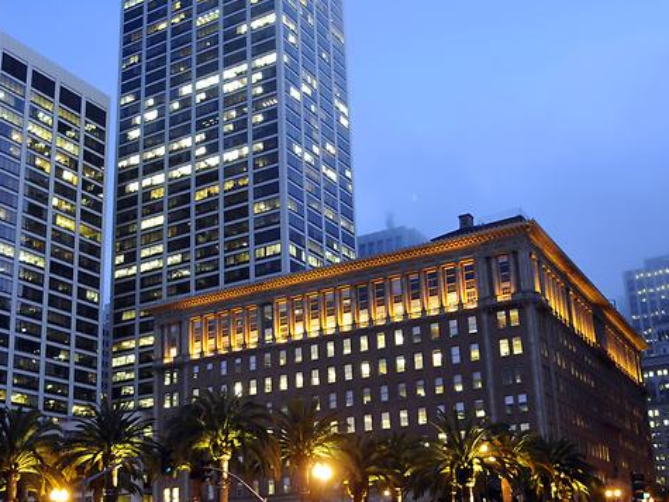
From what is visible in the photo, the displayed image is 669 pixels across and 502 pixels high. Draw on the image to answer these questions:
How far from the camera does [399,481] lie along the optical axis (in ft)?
255

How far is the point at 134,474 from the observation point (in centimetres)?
6441

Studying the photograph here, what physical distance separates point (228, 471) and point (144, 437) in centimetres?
865

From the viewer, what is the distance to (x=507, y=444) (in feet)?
259

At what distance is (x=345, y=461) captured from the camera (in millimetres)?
71197

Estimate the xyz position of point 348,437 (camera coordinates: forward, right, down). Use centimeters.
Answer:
(7576, 121, 1621)

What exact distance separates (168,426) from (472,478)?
2538 cm

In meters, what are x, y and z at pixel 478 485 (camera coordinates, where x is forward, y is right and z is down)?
(74.56, 12.24, 20.05)

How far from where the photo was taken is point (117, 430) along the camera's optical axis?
206ft

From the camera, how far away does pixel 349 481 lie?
7402 cm

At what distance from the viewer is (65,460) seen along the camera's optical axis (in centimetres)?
6458

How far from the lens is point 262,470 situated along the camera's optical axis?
217 feet

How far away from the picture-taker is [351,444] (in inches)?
2855

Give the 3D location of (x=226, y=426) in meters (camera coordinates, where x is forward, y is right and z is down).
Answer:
(60.29, -7.49, 12.13)
